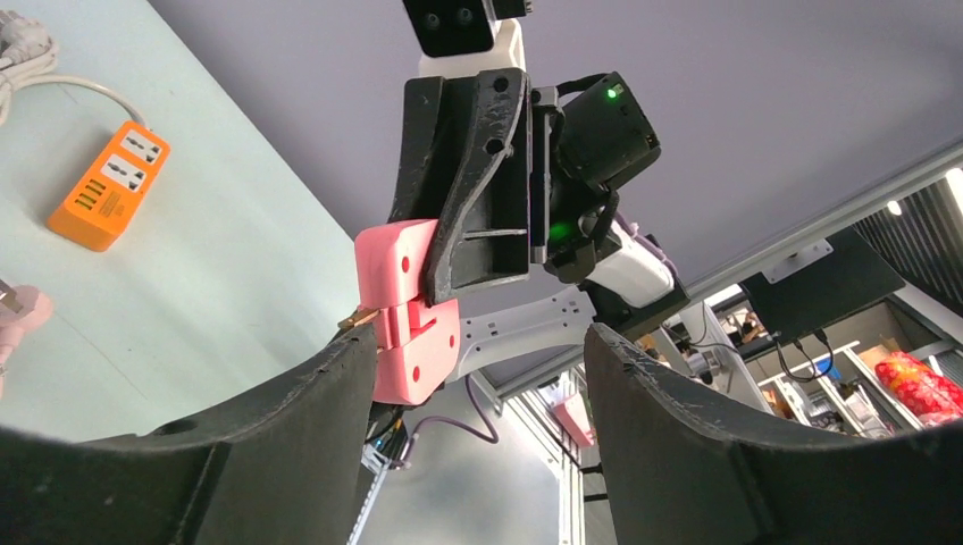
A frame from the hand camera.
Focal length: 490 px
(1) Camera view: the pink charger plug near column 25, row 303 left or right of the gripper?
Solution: Going by the photo, left.
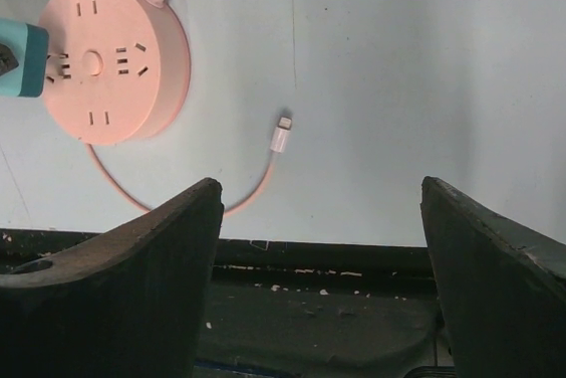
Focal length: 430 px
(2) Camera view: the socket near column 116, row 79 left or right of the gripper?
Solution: Going by the photo, left.
